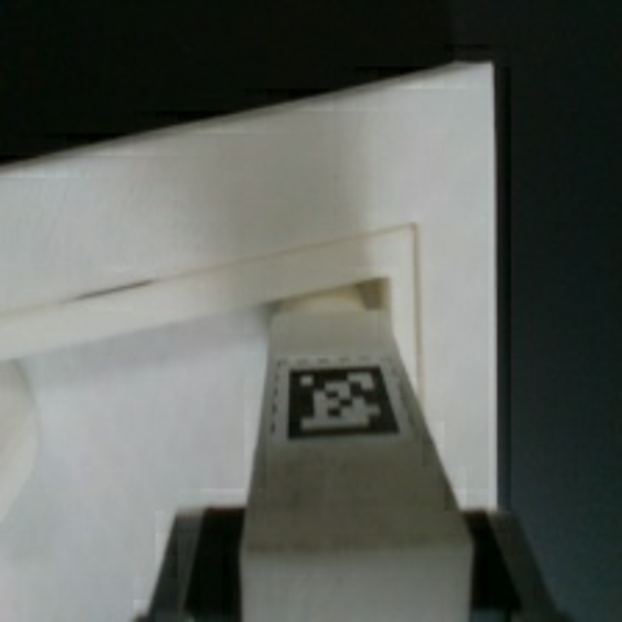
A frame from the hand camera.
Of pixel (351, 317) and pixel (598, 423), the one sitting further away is pixel (598, 423).
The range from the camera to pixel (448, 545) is 58 mm.
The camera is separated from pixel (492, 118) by 115 mm.
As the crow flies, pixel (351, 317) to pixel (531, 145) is 70 mm.
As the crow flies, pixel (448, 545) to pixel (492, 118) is 78 mm.
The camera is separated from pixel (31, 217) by 114 mm.
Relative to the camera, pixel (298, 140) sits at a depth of 113 mm.
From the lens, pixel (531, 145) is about 142 mm away.
